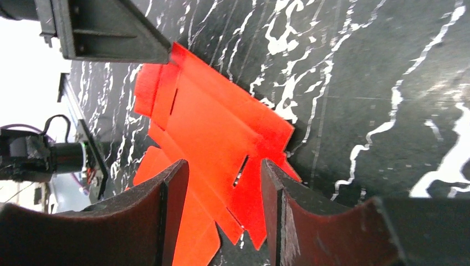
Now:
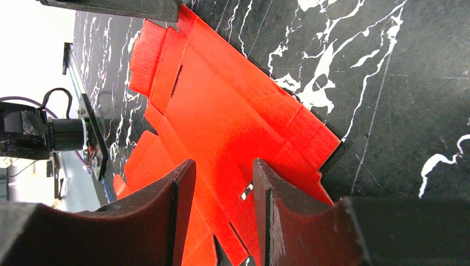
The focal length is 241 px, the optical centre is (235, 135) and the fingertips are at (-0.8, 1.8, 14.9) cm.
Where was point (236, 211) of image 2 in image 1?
[231, 198]
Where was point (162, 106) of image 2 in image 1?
[163, 123]
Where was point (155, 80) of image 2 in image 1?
[156, 103]
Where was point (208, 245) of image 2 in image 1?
[212, 231]
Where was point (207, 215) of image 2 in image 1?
[208, 206]
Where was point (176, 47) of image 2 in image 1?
[172, 75]
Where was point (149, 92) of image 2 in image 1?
[151, 113]
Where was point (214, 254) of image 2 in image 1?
[217, 238]
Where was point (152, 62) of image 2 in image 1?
[153, 89]
